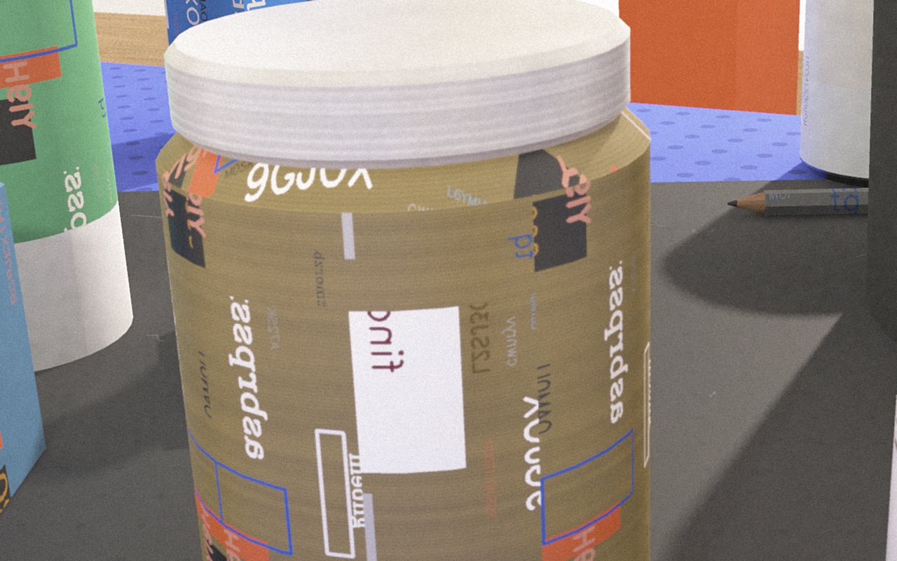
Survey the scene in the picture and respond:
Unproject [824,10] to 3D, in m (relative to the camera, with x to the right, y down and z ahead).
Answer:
(0.146, -0.104, 0.552)

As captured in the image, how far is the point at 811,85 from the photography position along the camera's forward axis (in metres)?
0.57

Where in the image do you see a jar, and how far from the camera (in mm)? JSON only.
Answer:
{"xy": [412, 281], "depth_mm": 212}

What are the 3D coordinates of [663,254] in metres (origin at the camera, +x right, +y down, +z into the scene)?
(0.075, -0.009, 0.497)

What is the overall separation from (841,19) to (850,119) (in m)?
0.04

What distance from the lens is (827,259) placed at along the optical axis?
0.48 m

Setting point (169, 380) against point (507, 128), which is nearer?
point (507, 128)

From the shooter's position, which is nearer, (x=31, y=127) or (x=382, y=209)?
(x=382, y=209)

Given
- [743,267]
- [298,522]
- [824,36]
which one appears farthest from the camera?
[824,36]

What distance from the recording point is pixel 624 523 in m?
0.25

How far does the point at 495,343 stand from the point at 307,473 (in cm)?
3.7

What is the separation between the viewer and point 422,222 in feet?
0.69

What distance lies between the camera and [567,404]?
0.23 meters

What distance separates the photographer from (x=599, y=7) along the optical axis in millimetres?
251

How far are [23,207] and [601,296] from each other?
234 millimetres

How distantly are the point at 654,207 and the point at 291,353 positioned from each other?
0.35m

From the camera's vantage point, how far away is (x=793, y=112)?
3.74 metres

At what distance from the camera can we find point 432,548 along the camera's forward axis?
22.8 cm
